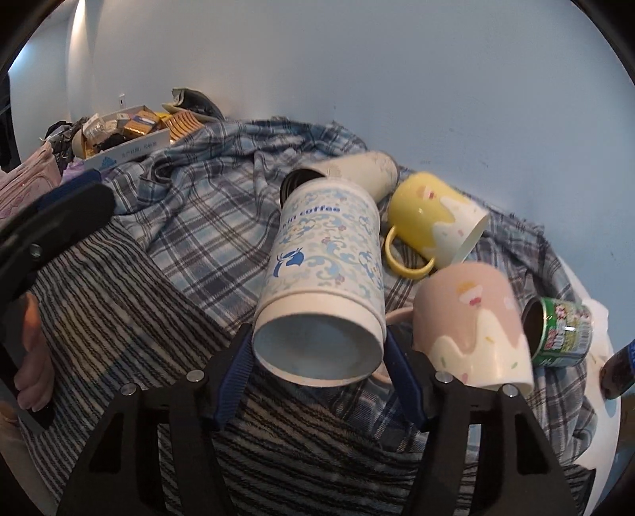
Query: 100 mm: is the cream tumbler near x=357, y=169 farther than that from the camera? Answer yes or no.
Result: yes
Query: Of pixel x=250, y=434 and pixel x=179, y=299, which sits deeper in the scene?
Result: pixel x=179, y=299
Query: Can you estimate how far pixel x=175, y=230 is from pixel x=487, y=131 (millimetres)?
Result: 537
Query: What's the camera depth reading for the pink mug (millimetres)?
Result: 111
